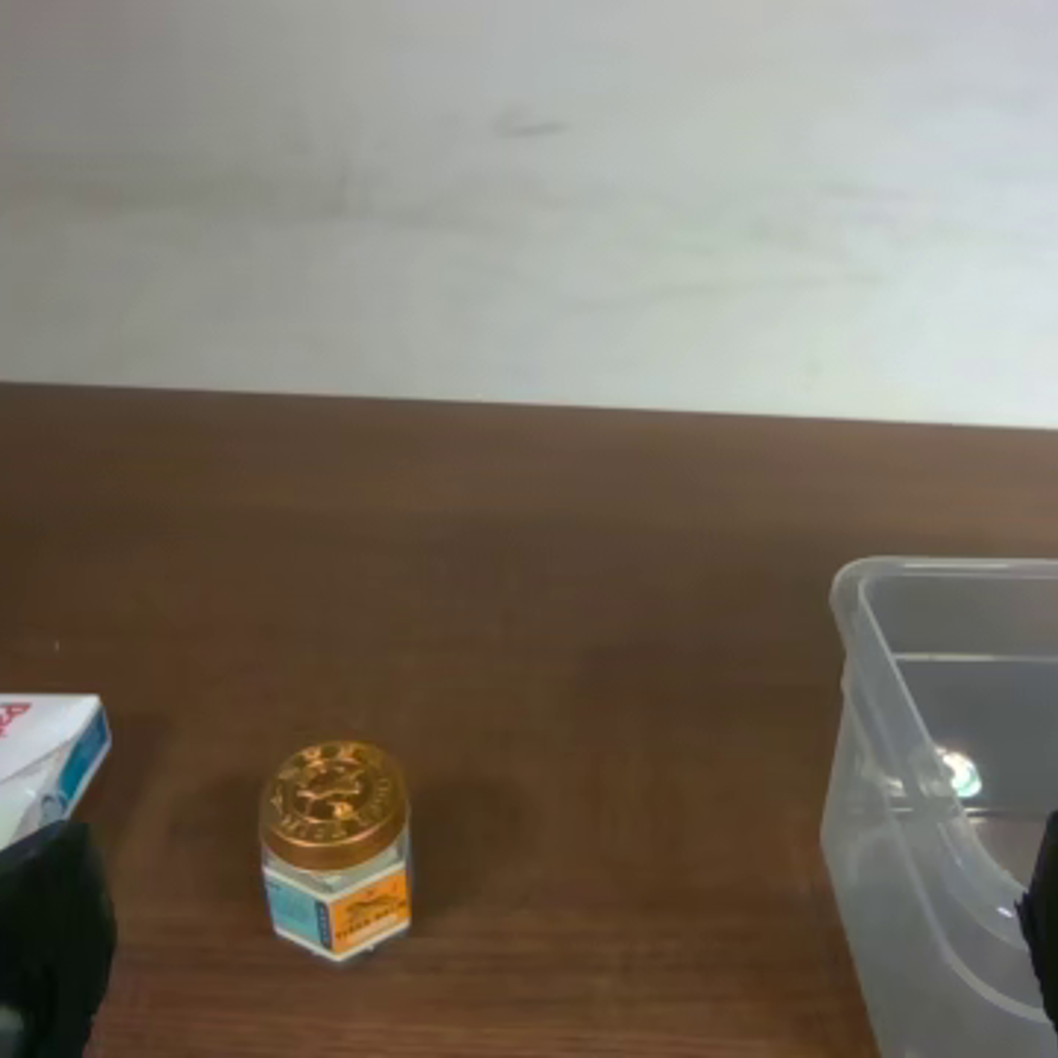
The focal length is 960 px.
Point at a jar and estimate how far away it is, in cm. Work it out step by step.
Position in the image: (336, 880)
Opposite edges: (331, 742), (338, 959)
Apparent size = sqrt((338 - 331)^2 + (959 - 742)^2) = 217 px
True size ≈ 6.0 cm
Distance from the camera = focal length * true size / apparent size = 960 * 6.0 / 217 = 26.5 cm
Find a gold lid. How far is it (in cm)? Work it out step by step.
Position in the image: (336, 789)
Opposite edges: (263, 806), (407, 806)
Apparent size = 407 - 263 = 144 px
True size ≈ 3.9 cm
Distance from the camera = focal length * true size / apparent size = 960 * 3.9 / 144 = 26.0 cm
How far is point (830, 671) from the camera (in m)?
0.398
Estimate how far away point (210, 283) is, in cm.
59.8
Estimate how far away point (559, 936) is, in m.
0.283
